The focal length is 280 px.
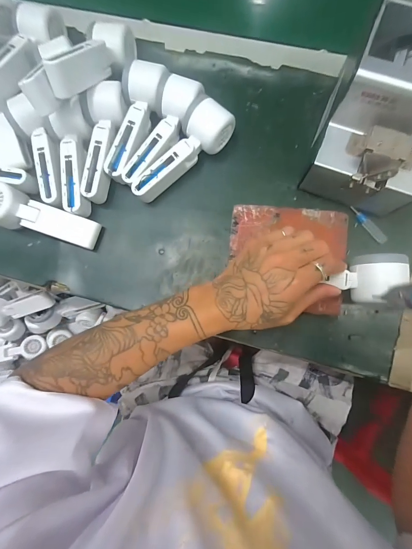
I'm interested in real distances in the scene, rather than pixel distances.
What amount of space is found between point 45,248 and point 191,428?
33.1cm

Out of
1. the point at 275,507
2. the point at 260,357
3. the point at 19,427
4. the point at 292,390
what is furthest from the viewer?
the point at 260,357

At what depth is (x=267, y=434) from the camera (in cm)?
35.7

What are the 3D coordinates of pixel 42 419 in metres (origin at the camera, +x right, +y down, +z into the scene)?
(-0.140, 0.124, 0.243)

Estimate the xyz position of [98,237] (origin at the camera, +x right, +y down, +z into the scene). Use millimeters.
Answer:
(-158, -54, 418)

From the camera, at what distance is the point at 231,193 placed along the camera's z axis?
1.384 feet

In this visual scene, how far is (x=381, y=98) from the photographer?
0.28 meters

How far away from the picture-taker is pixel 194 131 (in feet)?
1.25

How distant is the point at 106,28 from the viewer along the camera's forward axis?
1.272 feet

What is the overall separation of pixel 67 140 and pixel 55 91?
0.06m

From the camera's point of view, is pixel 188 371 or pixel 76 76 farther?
pixel 188 371

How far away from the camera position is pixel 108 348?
0.973 ft

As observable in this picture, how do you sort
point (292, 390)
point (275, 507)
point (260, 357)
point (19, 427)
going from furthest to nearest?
point (260, 357) > point (292, 390) > point (275, 507) > point (19, 427)

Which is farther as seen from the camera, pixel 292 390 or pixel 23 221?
pixel 292 390

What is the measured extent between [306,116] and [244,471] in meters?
0.46

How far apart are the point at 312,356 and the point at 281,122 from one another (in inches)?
13.28

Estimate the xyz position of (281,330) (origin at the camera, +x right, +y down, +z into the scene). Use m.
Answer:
(0.103, 0.076, 0.384)

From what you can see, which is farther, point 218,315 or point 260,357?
point 260,357

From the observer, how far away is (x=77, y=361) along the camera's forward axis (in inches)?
11.40

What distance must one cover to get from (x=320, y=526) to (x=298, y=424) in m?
0.22

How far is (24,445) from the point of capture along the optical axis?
0.22 m

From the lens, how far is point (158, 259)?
409 millimetres
